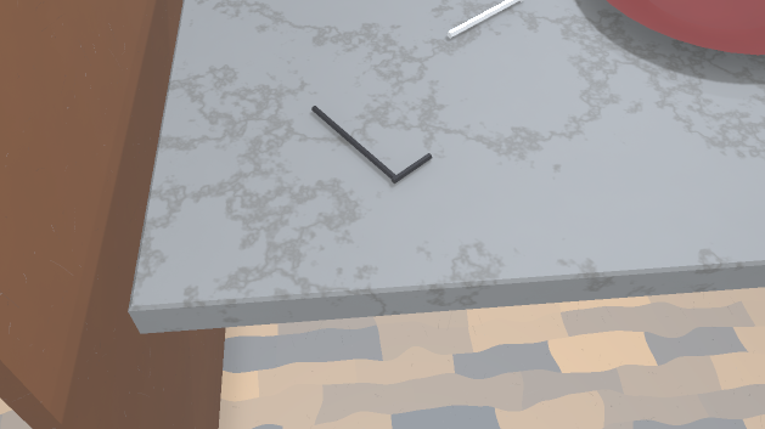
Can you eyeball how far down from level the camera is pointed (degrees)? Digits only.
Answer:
53
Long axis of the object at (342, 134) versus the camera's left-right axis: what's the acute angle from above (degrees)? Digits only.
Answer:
49
